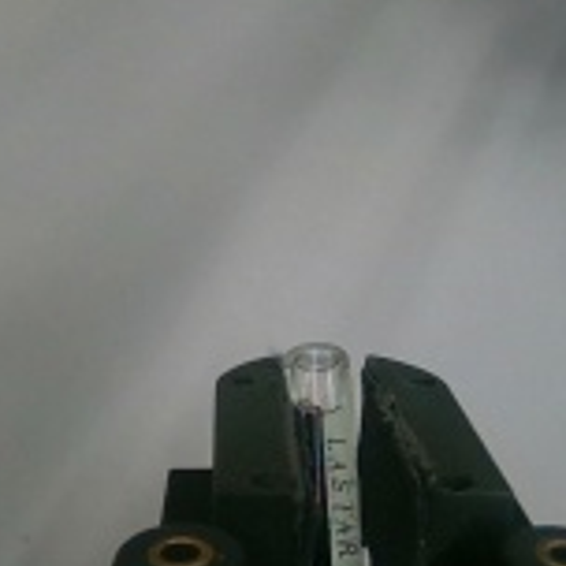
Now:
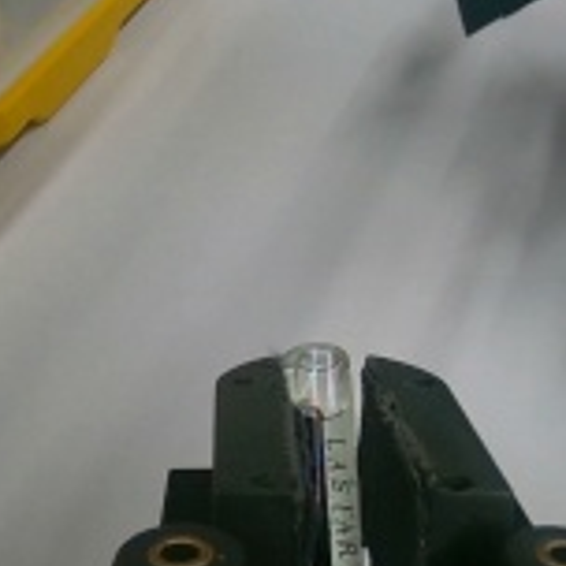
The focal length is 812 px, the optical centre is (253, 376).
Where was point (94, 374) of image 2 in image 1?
out of view
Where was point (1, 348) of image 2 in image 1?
out of view
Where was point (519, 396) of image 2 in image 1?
[541, 241]
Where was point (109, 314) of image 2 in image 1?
[23, 130]
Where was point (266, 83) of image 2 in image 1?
out of view
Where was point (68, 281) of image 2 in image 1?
out of view
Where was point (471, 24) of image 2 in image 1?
out of view
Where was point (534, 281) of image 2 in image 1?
[560, 117]
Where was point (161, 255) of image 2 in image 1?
[95, 69]
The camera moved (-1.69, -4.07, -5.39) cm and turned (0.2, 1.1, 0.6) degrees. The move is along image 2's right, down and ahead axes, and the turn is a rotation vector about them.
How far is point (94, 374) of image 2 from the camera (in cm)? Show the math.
In image 1: out of view, so can't triangulate
Estimated depth ≈ 24.3 cm
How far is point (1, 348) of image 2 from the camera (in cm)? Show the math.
In image 1: out of view, so can't triangulate
Estimated depth ≈ 24.2 cm
